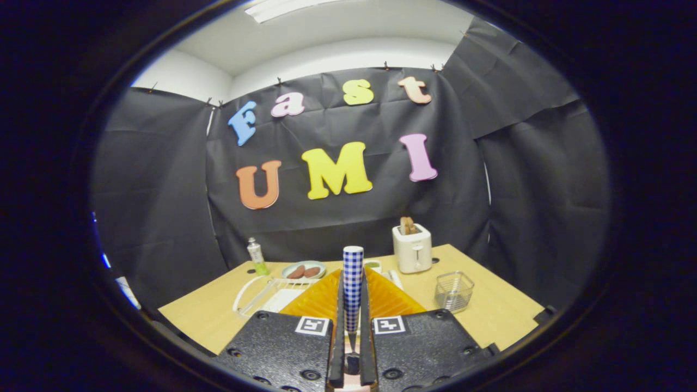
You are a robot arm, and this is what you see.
* **the point at x=346, y=165 / the point at x=233, y=267 distance (millimeters):** 1073
* **the point at x=332, y=264 / the point at x=460, y=213 distance (millimeters):** 772
* **the point at x=377, y=95 / the point at x=368, y=102 distance (millimeters):** 90
* **farther target (the point at x=377, y=95, the point at x=332, y=264):** point at x=377, y=95
* **depth to the point at x=460, y=213 (millimeters):** 885
* **the point at x=368, y=102 depth (from camera) (millimeters):** 905
* **the point at x=233, y=267 depth estimate (millimeters):** 899
